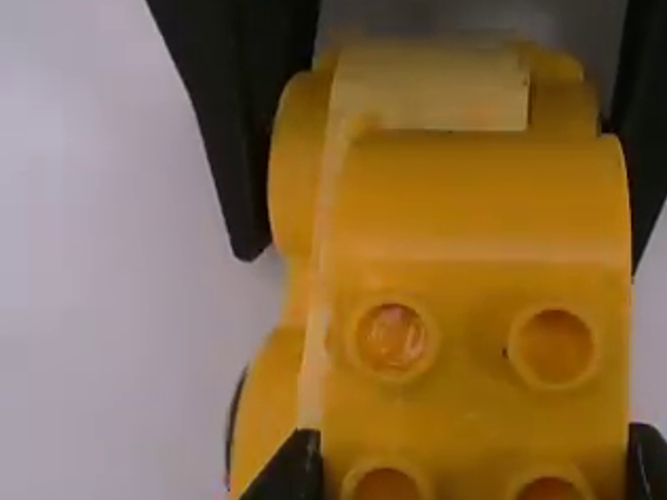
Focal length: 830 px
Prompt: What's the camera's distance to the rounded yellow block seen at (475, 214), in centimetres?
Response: Approx. 8.5 centimetres

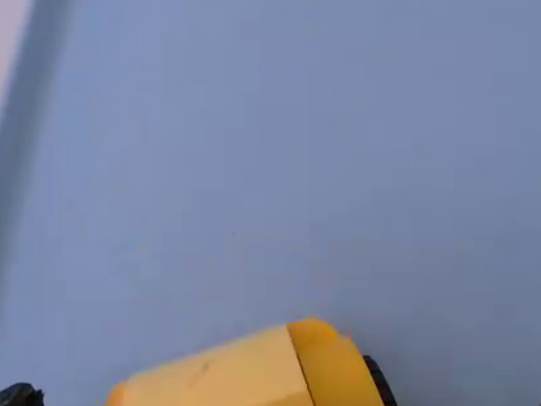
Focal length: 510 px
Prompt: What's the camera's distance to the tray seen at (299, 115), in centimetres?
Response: Approx. 15.7 centimetres

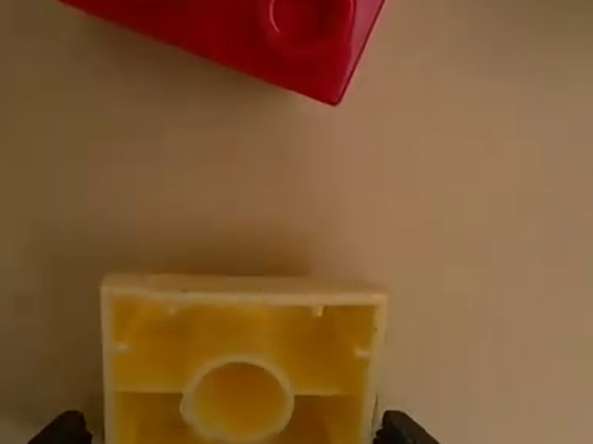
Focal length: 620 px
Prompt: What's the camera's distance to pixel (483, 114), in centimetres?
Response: Approx. 9.0 centimetres

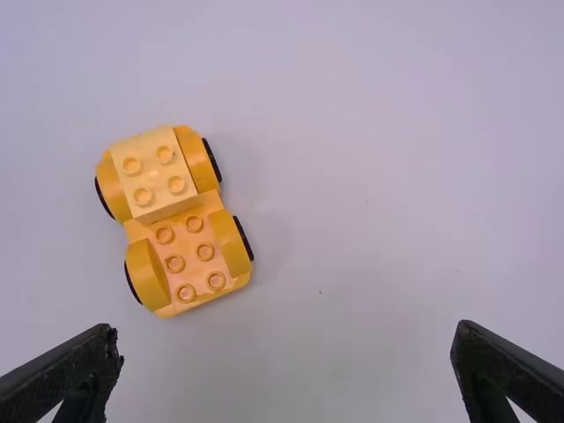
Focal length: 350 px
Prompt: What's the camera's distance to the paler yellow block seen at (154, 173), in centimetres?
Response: Approx. 16.2 centimetres

